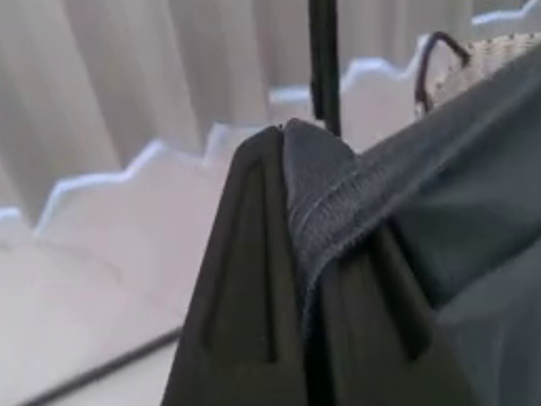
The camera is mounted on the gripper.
Query: The spot at column 361, row 28 nearer to the lens than the spot at column 331, row 26? Answer yes or no.
Result: no
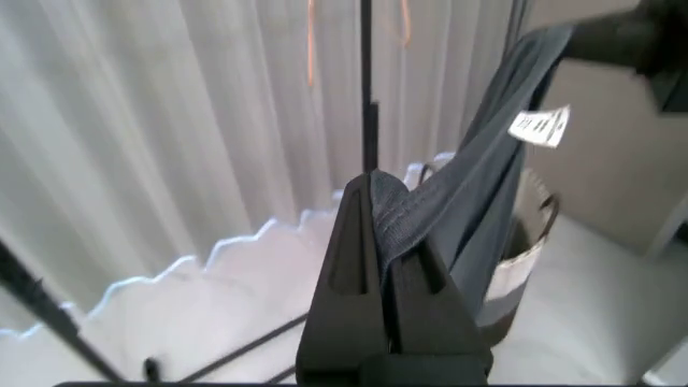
Query: The spot at column 469, row 92 nearer to the lens than the spot at column 600, row 233? Answer yes or no.
Result: no
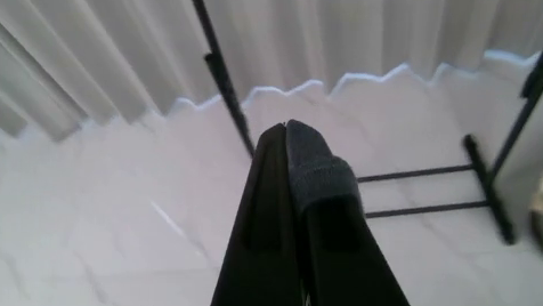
Query: The spot at column 2, row 145 nearer to the lens than the spot at column 98, row 57? Answer yes or no.
Result: no
